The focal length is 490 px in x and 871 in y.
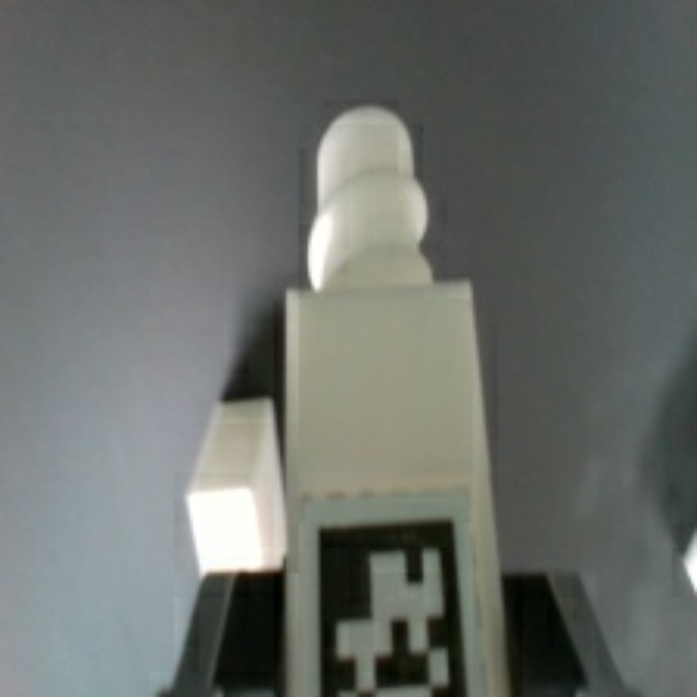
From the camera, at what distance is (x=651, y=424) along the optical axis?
0.570ft

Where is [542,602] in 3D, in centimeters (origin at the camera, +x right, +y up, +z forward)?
(2.9, -2.3, 7.7)

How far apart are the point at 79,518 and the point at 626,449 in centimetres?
21.3

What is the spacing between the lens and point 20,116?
157 millimetres

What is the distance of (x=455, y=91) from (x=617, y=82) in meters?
0.046

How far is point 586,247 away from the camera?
0.515ft

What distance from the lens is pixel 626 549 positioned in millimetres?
190

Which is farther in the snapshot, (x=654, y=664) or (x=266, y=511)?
(x=654, y=664)

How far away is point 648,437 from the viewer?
0.575 feet

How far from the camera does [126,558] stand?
208 mm

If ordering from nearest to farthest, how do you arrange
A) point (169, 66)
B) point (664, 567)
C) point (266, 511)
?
1. point (169, 66)
2. point (266, 511)
3. point (664, 567)

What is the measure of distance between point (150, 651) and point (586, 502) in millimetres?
188

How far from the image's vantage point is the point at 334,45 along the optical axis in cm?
14.5

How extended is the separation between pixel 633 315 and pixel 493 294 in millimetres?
46

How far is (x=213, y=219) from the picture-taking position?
0.162 meters

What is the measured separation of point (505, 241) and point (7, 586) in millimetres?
225

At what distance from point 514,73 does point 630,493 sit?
0.333ft

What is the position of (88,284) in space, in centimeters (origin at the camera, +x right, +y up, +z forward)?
(-9.2, 1.1, 17.2)

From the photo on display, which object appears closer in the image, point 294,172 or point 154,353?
point 294,172

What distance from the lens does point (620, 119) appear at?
145 mm

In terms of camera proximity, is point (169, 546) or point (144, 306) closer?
point (144, 306)

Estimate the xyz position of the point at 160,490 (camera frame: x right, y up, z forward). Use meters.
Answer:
(-0.077, -0.033, 0.196)

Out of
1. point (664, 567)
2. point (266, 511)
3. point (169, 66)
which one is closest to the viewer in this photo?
point (169, 66)
